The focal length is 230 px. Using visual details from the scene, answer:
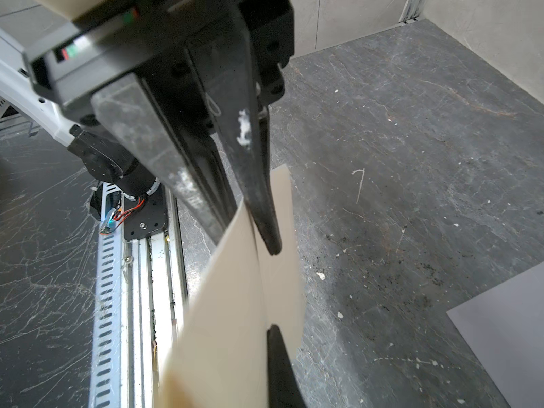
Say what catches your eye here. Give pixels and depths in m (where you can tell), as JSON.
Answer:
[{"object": "letter", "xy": [238, 300]}, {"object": "lavender-grey envelope", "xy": [539, 328], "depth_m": 0.281}]

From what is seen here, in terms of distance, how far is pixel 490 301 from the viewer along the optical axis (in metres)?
0.30

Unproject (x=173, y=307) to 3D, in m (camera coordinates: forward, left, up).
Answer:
(0.328, 0.142, -0.140)

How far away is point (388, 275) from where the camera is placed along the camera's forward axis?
1.054ft

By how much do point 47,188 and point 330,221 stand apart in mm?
541

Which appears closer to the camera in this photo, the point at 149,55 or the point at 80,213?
the point at 149,55

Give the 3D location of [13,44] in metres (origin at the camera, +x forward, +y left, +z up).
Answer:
(0.247, 0.285, 0.166)

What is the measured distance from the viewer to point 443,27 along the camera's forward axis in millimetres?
591

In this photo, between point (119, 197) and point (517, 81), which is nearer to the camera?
point (119, 197)

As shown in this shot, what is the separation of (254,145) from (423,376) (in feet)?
1.08

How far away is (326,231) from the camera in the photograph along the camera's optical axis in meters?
0.36

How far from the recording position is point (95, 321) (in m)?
0.32

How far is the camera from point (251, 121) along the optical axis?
87 millimetres

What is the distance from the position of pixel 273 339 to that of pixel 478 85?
0.64 meters

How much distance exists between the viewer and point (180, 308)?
1.057 ft

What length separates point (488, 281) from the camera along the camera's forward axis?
0.31 meters

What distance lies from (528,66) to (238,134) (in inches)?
26.99

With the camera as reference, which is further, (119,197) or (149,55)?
(119,197)
